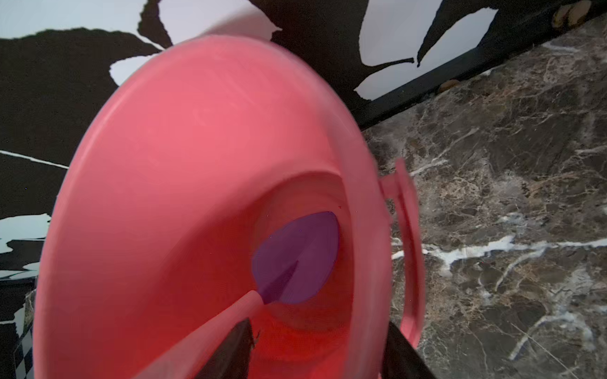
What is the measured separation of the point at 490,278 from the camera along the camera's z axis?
0.19m

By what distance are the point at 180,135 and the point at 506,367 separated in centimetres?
29.8

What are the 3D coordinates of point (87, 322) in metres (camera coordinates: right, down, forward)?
(-0.141, 0.081, 0.158)

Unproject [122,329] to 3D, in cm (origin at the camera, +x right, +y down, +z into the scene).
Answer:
(-12.6, 9.2, 16.8)

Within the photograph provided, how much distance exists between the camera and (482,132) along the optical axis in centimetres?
21.4

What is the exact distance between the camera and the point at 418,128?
9.55 inches

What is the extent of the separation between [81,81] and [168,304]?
174mm

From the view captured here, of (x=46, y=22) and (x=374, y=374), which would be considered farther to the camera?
(x=46, y=22)

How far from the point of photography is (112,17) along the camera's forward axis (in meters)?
0.16

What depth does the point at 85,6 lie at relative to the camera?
151 millimetres

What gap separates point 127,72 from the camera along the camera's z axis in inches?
7.56

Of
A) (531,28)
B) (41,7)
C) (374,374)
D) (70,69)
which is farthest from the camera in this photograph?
(531,28)

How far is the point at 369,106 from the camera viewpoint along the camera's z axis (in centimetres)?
29.5

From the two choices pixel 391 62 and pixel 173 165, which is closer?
pixel 173 165

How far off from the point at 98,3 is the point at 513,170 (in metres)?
0.32

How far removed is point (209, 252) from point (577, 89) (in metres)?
0.34

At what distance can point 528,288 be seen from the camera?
7.08 inches
